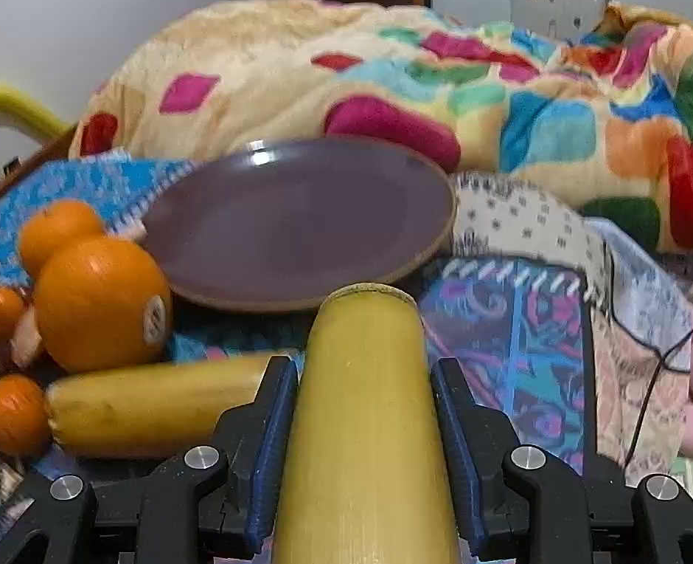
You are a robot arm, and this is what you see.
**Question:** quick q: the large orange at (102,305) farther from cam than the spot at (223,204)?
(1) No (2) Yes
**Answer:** (1)

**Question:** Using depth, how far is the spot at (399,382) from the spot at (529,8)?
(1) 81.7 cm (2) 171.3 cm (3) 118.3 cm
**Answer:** (2)

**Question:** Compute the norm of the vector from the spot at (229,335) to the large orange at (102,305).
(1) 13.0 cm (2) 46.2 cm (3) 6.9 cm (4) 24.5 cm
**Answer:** (3)

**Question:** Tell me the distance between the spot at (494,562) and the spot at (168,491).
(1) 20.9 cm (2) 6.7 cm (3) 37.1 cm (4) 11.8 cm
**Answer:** (4)

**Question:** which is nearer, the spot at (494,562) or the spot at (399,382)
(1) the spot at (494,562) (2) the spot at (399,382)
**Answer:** (2)

